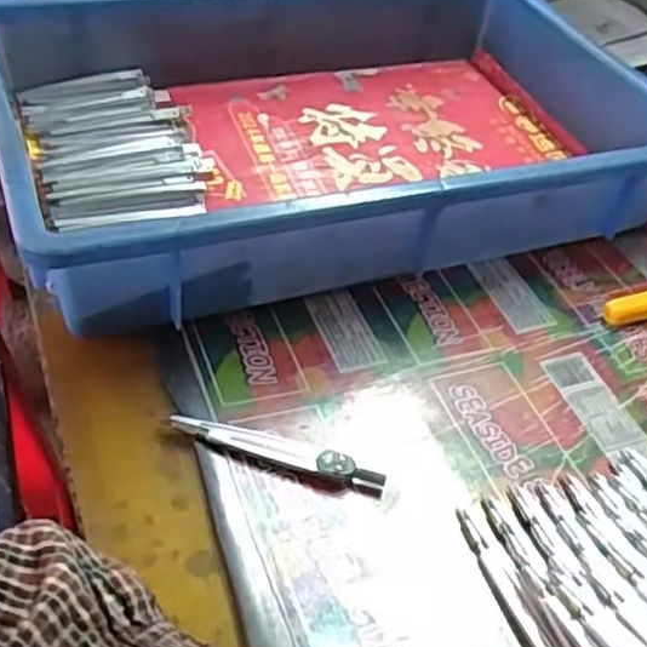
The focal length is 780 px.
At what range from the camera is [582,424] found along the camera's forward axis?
414mm

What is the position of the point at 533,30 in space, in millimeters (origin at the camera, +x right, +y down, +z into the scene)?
(174, -242, 648)

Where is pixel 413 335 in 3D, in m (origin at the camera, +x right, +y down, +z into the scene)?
(0.053, 0.007, 0.458)

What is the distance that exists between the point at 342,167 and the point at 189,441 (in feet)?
0.85

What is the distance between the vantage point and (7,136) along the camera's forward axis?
1.379 ft

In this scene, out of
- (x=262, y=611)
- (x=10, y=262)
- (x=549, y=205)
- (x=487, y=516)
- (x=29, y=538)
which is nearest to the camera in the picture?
(x=29, y=538)

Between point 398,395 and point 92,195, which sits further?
point 92,195

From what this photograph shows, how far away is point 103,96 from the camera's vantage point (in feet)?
1.91

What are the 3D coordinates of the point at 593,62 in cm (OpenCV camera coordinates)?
(20.8, -20.1, 60.1)

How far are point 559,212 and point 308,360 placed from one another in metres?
0.19

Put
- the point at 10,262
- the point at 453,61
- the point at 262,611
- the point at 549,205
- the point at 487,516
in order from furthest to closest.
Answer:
the point at 10,262 → the point at 453,61 → the point at 549,205 → the point at 487,516 → the point at 262,611

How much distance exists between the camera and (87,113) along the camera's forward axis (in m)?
0.57

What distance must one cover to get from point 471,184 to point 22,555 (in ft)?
0.95

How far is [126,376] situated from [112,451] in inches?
1.82

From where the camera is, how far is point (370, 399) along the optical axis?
41.7 cm

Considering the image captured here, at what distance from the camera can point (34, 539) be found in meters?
0.29

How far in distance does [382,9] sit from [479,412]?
1.269ft

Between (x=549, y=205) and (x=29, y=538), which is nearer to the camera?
(x=29, y=538)

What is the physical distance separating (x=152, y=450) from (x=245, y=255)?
11.1 cm

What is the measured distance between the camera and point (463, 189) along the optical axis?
0.43 metres

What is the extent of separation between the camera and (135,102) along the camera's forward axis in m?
0.58

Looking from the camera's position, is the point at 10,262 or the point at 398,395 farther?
the point at 10,262

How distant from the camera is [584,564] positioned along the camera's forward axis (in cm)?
33.4
